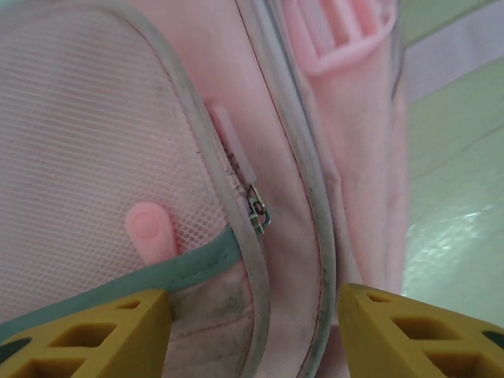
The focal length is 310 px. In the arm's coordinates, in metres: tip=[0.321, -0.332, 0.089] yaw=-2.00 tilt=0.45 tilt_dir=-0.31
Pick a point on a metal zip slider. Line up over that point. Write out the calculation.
Metal zip slider: at (257, 213)
Where the gripper would land: (255, 303)
Offset right in the image ≈ 0.001 m
Offset up in the image ≈ 0.028 m
Image right, in the arm's axes = (cos(yaw), sin(yaw)) = (cos(-2.00), sin(-2.00)) = (-0.416, -0.909)
Image up, in the arm's axes = (-sin(yaw), cos(yaw)) = (0.909, -0.416)
Move = offset right × image right + offset up × image up = 0.001 × (-0.416, -0.909) + 0.028 × (0.909, -0.416) = (0.025, -0.013) m
New position = tip + move = (0.321, -0.332) + (0.025, -0.013) = (0.346, -0.345) m
Distance to move = √(0.025² + (-0.013)²) = 0.028 m
Already lined up (within 0.02 m)? 0.028 ≥ 0.02, so no
